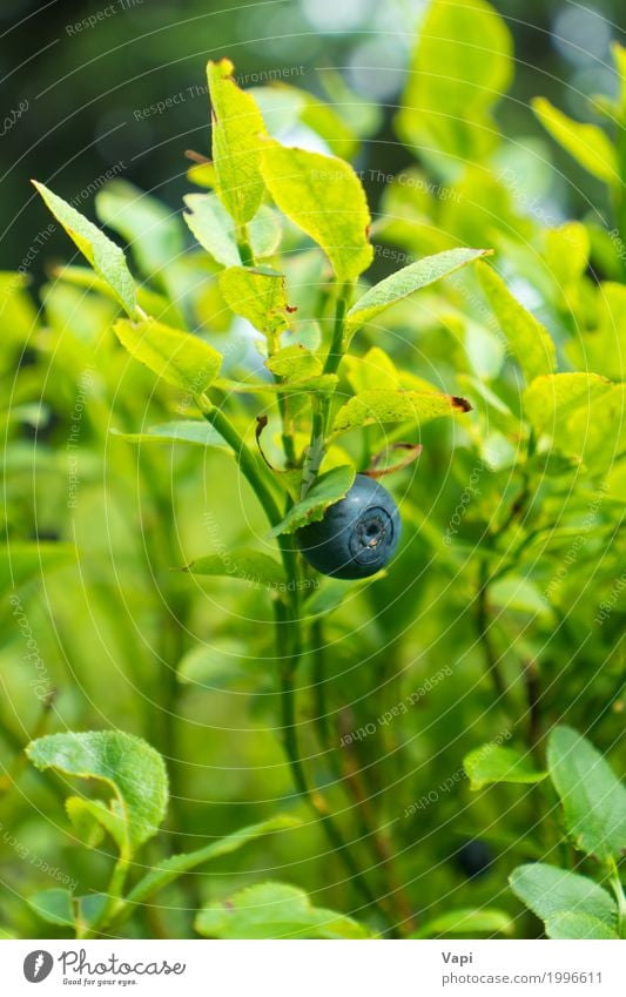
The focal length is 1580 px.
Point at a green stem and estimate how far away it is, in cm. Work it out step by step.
Position in the image: (289, 640)
Endpoints: (201, 397), (384, 915)
Apparent size = sqrt((384 - 201)^2 + (915 - 397)^2) = 549 px
Actual size ≈ 4.4 cm
Depth = focal length * actual size / apparent size = 1580 * 4.4 / 549 = 12.7 cm
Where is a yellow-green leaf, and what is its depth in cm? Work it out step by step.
Position in the image: (275, 915)
Endpoints: (200, 913), (369, 931)
Apparent size = sqrt((369 - 200)^2 + (931 - 913)^2) = 170 px
Actual size ≈ 1.3 cm
Depth = focal length * actual size / apparent size = 1580 * 1.3 / 170 = 12.1 cm
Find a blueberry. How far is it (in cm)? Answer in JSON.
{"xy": [354, 532], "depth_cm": 11.4}
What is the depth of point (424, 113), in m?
0.175
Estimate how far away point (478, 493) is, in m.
0.145
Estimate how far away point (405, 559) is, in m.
0.151
